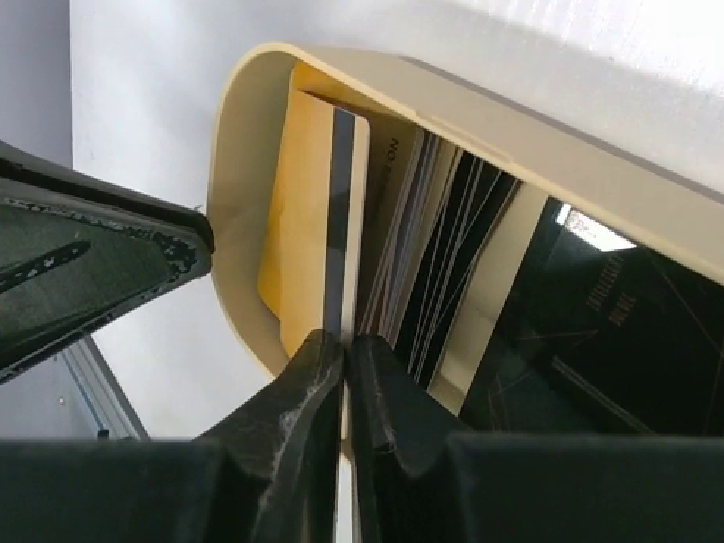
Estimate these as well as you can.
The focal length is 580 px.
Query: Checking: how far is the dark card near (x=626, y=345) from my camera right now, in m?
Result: Close to 0.134 metres.
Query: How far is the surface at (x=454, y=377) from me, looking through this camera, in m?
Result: Roughly 0.180 metres.
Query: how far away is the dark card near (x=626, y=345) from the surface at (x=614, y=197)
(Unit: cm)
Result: 4.8 centimetres or so.
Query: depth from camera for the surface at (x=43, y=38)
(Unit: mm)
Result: Its depth is about 447 millimetres.
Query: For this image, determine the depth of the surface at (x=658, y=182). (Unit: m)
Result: Approximately 0.114 metres.
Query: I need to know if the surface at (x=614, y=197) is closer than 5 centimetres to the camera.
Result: no
